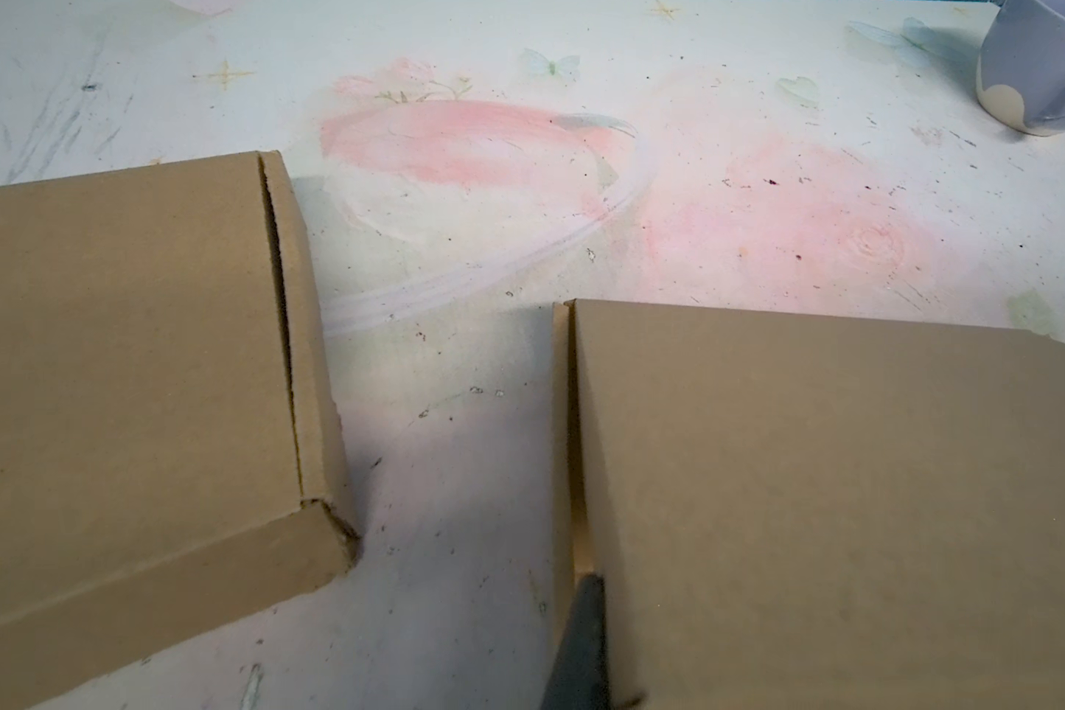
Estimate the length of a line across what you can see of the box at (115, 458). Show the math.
Actual size: about 15.1 cm
Edges: (76, 177), (143, 656)
Apparent size = sqrt((143 - 76)^2 + (656 - 177)^2) = 484 px
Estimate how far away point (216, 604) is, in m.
0.136
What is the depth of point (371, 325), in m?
0.211
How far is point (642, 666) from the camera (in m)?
0.067
